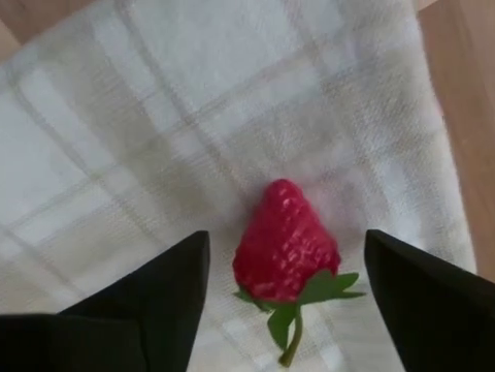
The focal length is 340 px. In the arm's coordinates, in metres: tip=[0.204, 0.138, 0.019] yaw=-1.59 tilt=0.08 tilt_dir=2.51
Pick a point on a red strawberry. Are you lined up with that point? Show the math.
Red strawberry: pixel (287, 253)
Where the gripper would land: (292, 243)
Gap right in the picture ≈ -0.003 m
Gap up in the picture ≈ 0.008 m, ignoring height (the point only appears below the landing spot because of the viewpoint)
Picture right, in the arm's axes = (cos(yaw), sin(yaw)) = (cos(-1.59), sin(-1.59)) = (-0.019, -1.000)
Picture up, in the arm's axes = (-sin(yaw), cos(yaw)) = (1.000, -0.019)
Move = gap right × picture right + gap up × picture up = -0.003 × (-0.019, -1.000) + 0.008 × (1.000, -0.019) = (0.008, 0.003) m
Goal = tip + move = (0.204, 0.138) + (0.008, 0.003) = (0.212, 0.141) m
Distance to move = √(0.008² + 0.003²) = 0.009 m
Lined up (within 0.02 m)? 0.009 < 0.02, so yes
